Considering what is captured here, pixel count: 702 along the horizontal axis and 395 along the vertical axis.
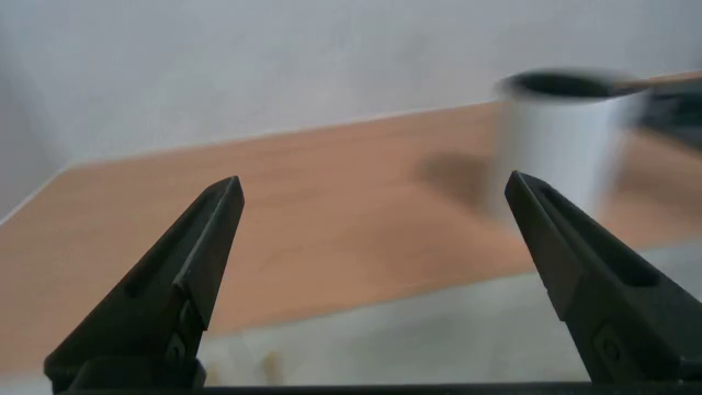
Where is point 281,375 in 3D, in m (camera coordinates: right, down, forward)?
(-0.094, 0.245, 0.501)

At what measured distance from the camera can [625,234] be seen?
19.03 inches

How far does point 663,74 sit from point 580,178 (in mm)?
1000

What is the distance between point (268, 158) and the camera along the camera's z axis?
0.784m

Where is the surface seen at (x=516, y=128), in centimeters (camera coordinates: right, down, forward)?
(20.6, -8.9, 43.8)

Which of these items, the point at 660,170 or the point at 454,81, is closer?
the point at 660,170

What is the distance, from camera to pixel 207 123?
875 millimetres

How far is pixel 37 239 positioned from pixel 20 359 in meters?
0.273

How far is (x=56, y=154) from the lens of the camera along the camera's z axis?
0.821m

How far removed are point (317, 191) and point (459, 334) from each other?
0.330 m

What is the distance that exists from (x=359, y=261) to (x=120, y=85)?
697mm

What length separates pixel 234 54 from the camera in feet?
2.641

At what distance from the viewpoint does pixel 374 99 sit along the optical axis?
0.927 metres

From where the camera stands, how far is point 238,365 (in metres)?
0.467

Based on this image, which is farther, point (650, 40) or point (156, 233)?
point (650, 40)

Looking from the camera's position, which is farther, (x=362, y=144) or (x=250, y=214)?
(x=362, y=144)

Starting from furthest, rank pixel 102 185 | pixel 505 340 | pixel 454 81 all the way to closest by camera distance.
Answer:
pixel 454 81 → pixel 102 185 → pixel 505 340

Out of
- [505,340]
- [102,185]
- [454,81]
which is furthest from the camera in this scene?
[454,81]

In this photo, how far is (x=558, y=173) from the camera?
0.430m

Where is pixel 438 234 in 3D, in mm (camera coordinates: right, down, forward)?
(129, 47, 516)

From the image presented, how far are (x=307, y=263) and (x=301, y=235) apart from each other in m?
0.067

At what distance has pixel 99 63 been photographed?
0.762 meters

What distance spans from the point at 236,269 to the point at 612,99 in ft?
1.646
